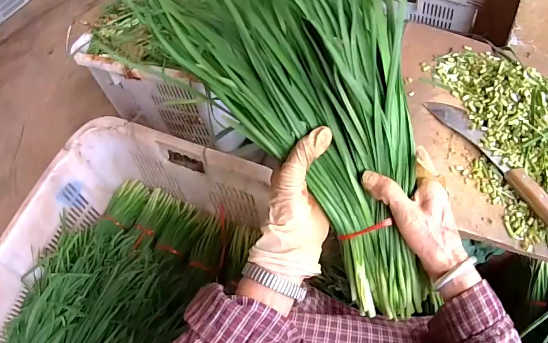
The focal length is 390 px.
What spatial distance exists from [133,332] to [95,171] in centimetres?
34.9

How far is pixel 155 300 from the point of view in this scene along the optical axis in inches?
23.18

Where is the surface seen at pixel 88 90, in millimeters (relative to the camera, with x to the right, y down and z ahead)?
(-712, -309, 1351)

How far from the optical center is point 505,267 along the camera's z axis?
74.2cm

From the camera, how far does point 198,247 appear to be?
72.8 cm

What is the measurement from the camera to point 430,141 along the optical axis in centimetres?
55.2

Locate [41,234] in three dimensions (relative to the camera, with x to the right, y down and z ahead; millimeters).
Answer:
(-448, 123, 648)

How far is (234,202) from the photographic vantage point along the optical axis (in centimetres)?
71.8

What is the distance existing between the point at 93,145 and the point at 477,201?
0.690 meters

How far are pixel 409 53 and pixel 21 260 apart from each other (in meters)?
0.825

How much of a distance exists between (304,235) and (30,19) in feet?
7.359

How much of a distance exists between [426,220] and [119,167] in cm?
65.6

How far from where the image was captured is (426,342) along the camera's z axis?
373 millimetres

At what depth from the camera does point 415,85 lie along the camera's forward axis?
0.615 m

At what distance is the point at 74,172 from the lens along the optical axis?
2.307ft

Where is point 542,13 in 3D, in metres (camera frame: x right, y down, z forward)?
(0.540, -0.314, 0.595)

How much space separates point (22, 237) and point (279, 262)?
1.771 feet

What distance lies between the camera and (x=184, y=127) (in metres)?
0.932
